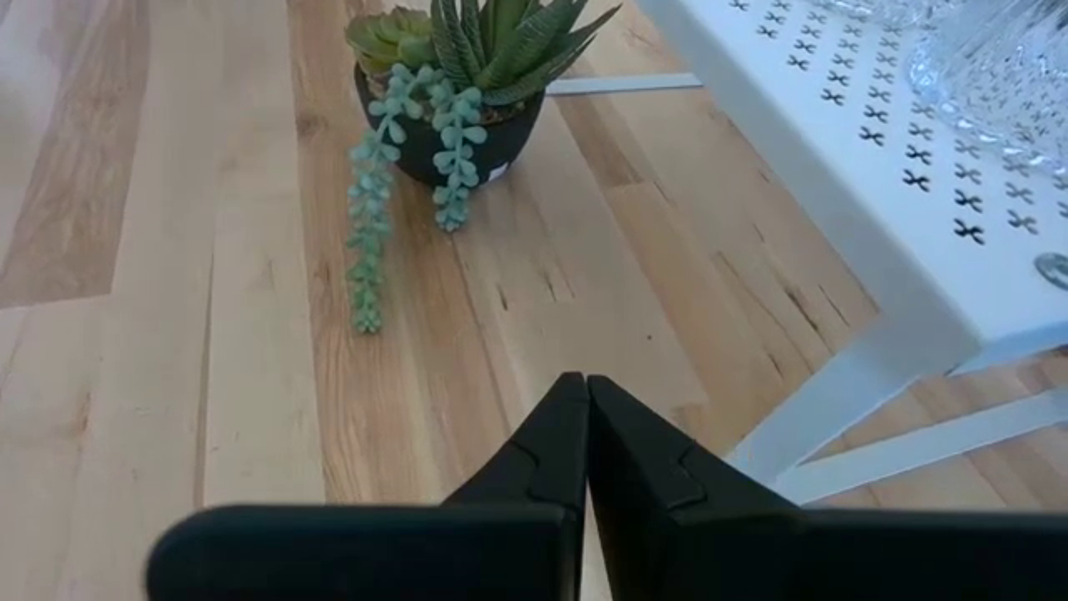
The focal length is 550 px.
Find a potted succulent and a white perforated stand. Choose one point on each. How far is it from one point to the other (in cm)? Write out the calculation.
Potted succulent: pixel (458, 67), depth ≈ 25.8 cm
White perforated stand: pixel (940, 217), depth ≈ 11.5 cm
Gap across the image ≈ 15.5 cm
Depth gap = 25.8 - 11.5 = 14.3 cm
Straight-line distance = sqrt(gap across the image^2 + depth gap^2) = sqrt(15.5^2 + 14.3^2) = 21.1 cm
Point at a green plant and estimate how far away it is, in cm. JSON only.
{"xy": [509, 47], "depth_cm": 24.9}
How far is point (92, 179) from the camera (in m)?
0.291
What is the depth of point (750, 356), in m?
0.279
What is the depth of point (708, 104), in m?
0.411
